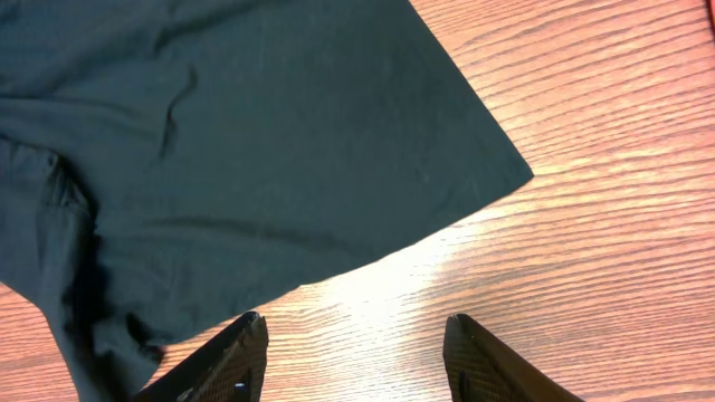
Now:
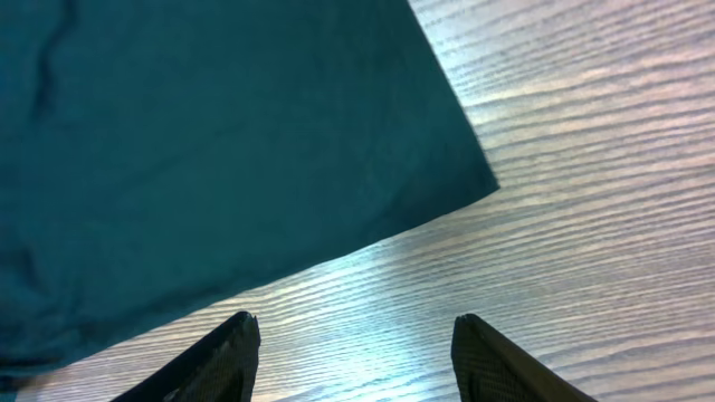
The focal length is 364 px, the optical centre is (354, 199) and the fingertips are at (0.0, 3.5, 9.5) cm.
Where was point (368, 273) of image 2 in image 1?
[397, 317]
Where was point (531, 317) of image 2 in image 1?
[539, 364]
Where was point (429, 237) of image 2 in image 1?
[450, 288]
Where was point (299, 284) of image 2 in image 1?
[338, 324]
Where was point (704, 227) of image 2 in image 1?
[683, 289]
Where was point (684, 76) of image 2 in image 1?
[650, 167]
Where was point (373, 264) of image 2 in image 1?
[402, 309]
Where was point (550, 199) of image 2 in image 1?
[550, 260]
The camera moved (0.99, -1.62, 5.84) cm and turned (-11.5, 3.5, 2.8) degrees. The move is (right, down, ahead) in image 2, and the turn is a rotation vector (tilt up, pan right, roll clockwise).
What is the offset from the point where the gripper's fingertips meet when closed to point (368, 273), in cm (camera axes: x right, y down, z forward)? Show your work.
Match in image 1: (397, 317)
Lens distortion: small
Corrected for the turn = (397, 317) rotated by (11.5, -3.5, -2.8) degrees = (377, 238)
Disparity in y = 238 − 273 = -35 px
Pixels from centre = 238 − 199 = 39 px
Depth = (focal length × move down − pixels from centre × move ahead) / disparity = (364 × (-1.62) − 39 × 5.84) / (-35) = (-589.68 − 227.76) / (-35) = -817.44 / (-35) = 23.4 cm
Right of the camera = (x − centre x) × depth / focal length = (368 − 354) × 23.4 / 364 = 0.9 cm
Down from the camera = (y − centre y) × depth / focal length = (273 − 199) × 23.4 / 364 = 4.8 cm
Offset = (right, down, depth) − fingertips = (0.9, 4.8, 23.4) − (0.0, 3.5, 9.5) = (0.9, 1.3, 13.9) cm
Would the fingertips close on that exact spot? no
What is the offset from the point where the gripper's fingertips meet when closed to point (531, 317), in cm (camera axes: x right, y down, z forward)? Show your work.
Match in image 1: (539, 364)
Lens distortion: small
Corrected for the turn = (539, 364) rotated by (11.5, -3.5, -2.8) degrees = (507, 271)
Disparity in y = 271 − 317 = -46 px
Pixels from centre = 271 − 199 = 72 px
Depth = (focal length × move down − pixels from centre × move ahead) / disparity = (364 × (-1.62) − 72 × 5.84) / (-46) = (-589.68 − 420.48) / (-46) = -1010.16 / (-46) = 22.0 cm
Right of the camera = (x − centre x) × depth / focal length = (531 − 354) × 22.0 / 364 = 10.7 cm
Down from the camera = (y − centre y) × depth / focal length = (317 − 199) × 22.0 / 364 = 7.1 cm
Offset = (right, down, depth) − fingertips = (10.7, 7.1, 22.0) − (0.0, 3.5, 9.5) = (10.7, 3.6, 12.5) cm
Would the fingertips close on that exact spot? no
